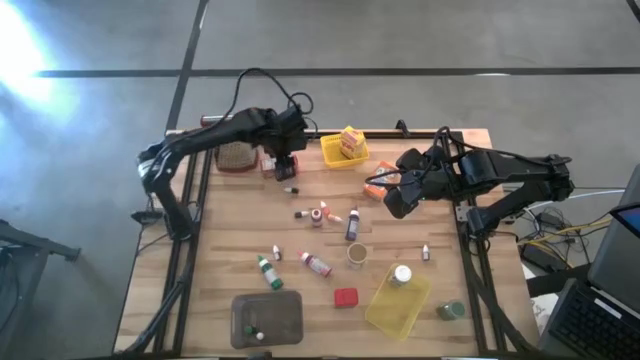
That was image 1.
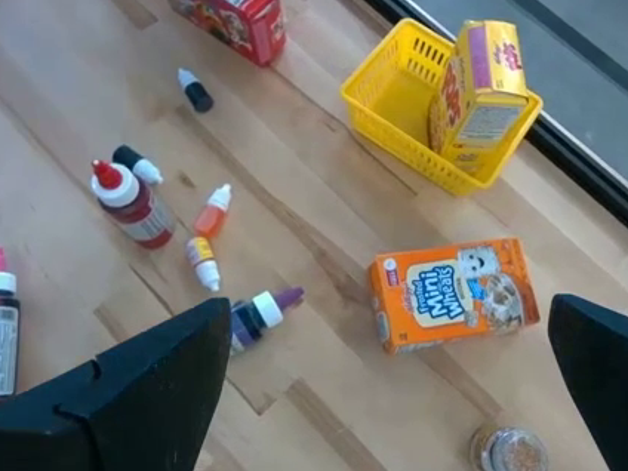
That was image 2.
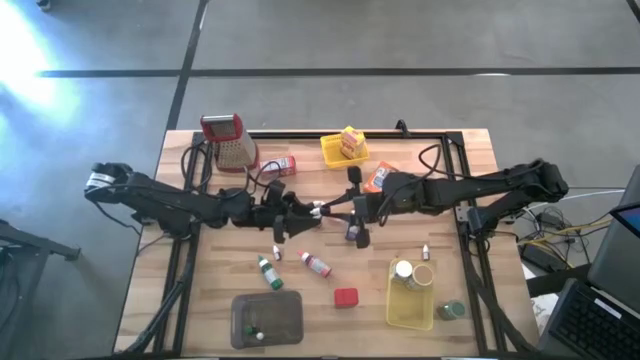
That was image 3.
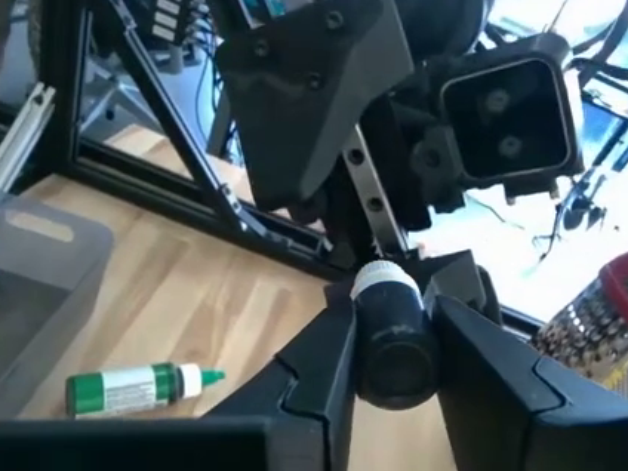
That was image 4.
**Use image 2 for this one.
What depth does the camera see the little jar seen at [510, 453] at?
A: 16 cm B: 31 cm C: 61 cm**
B

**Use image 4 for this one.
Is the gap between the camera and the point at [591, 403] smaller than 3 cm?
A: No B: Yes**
A

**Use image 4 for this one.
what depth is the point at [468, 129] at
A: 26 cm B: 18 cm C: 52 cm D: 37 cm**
B

